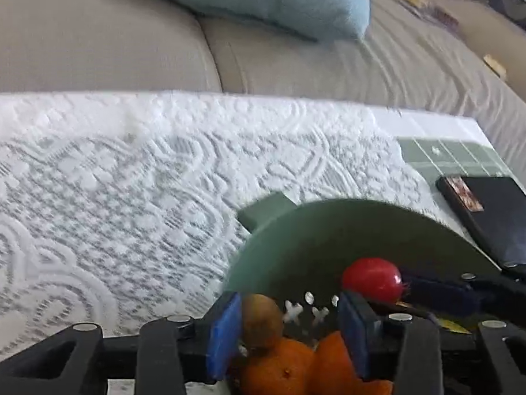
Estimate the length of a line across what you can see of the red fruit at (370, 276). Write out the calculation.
Real size ≈ 3.2 cm
Edges: (348, 266), (403, 291)
Size in the image = √((403 − 348)² + (291 − 266)²) = 60 px
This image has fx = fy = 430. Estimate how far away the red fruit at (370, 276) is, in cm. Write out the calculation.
Depth = focal length × real size / size in the image = 430 × 3.2 / 60 = 22.9 cm
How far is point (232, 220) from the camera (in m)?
0.330
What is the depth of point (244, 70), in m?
0.547
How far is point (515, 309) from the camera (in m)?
0.184
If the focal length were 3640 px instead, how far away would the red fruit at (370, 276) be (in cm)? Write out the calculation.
Depth = focal length × real size / size in the image = 3640 × 3.2 / 60 = 194.1 cm
